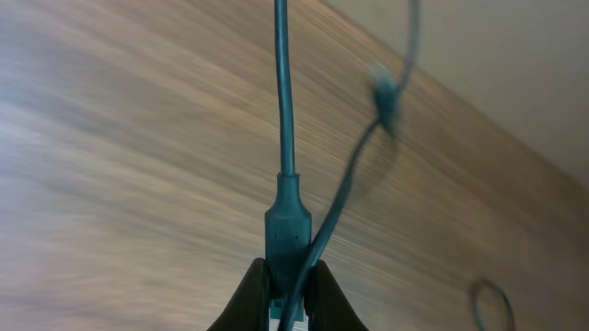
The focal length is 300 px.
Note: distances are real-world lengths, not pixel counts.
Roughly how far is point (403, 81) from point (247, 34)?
199mm

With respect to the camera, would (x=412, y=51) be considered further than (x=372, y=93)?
Yes

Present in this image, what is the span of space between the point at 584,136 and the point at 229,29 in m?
0.482

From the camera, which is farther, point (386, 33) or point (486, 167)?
point (486, 167)

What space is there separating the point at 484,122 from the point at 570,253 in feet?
0.822

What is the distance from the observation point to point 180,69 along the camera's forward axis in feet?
0.749

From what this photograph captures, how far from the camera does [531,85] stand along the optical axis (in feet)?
1.151

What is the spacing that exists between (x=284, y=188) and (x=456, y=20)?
313 millimetres

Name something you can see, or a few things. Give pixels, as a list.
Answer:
- cable (281, 93)

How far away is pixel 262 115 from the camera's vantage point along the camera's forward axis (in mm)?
253

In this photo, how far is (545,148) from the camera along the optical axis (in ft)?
1.458

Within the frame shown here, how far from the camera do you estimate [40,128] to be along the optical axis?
0.580ft

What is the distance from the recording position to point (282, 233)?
8.9cm

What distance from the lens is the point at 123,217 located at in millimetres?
186

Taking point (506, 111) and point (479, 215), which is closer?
point (479, 215)

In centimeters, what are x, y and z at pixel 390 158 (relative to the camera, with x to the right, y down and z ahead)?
(10.4, -0.6, 31.5)

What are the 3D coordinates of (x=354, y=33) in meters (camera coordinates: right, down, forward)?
(0.072, -0.149, 0.337)

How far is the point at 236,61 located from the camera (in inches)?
10.01
